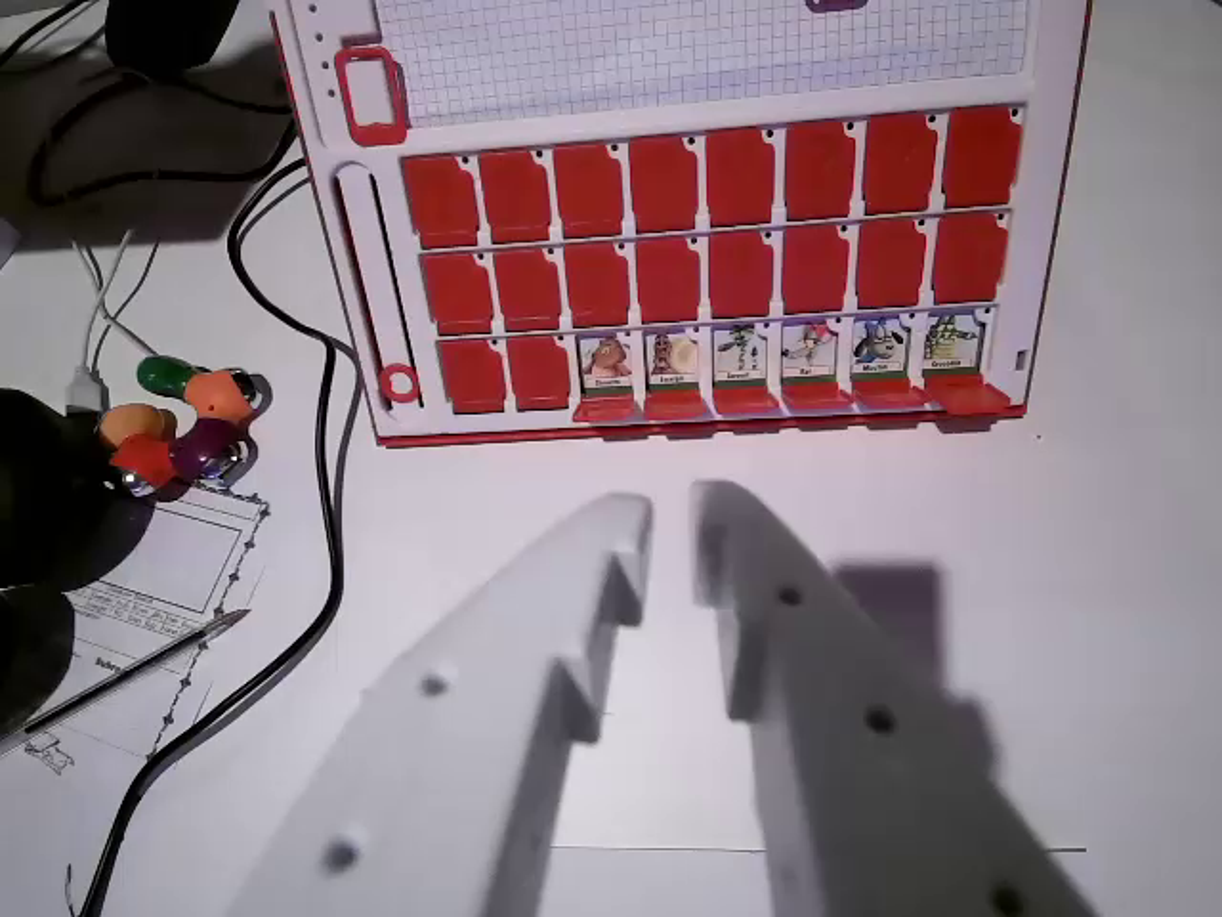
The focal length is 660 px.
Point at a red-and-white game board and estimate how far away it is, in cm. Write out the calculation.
Position in the image: (716, 230)
Opposite edges: (323, 223), (1056, 223)
Span in the image = 1056 - 323 = 733 px
Actual span ~ 30.9 cm
Distance = focal length * actual span / span in the image = 660 * 30.9 / 733 = 27.8 cm
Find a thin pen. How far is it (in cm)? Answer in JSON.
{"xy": [134, 669], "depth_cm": 30.6}
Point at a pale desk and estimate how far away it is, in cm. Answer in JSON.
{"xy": [1129, 574], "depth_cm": 28.5}
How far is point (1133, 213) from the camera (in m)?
0.347
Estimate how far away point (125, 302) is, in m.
0.387
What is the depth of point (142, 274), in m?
0.393
